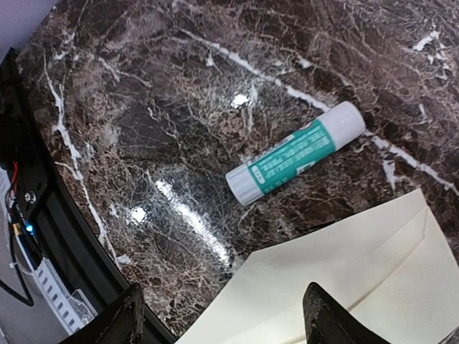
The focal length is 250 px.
A hand reaching in from which edge of the photo is less likely to knock the envelope, right or left? -> Left.
Relative to the envelope, is the camera's pointing error a rightward one? -> No.
